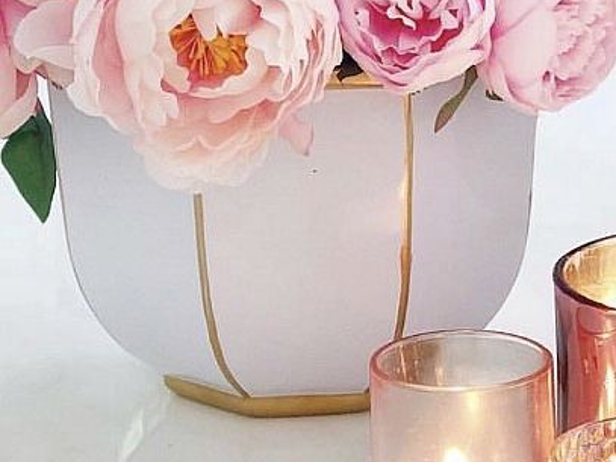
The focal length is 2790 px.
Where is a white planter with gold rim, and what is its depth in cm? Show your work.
Position in the image: (301, 247)
Opposite edges: (84, 288), (528, 202)
Size in pixels = √((528 − 84)² + (288 − 202)²) = 452 px
Actual size ≈ 19.1 cm
Distance from the camera = focal length × actual size ÷ size in pixels = 2790 × 19.1 ÷ 452 = 117.9 cm
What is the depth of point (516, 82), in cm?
107.9
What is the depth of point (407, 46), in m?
1.05
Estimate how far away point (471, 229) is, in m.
1.19
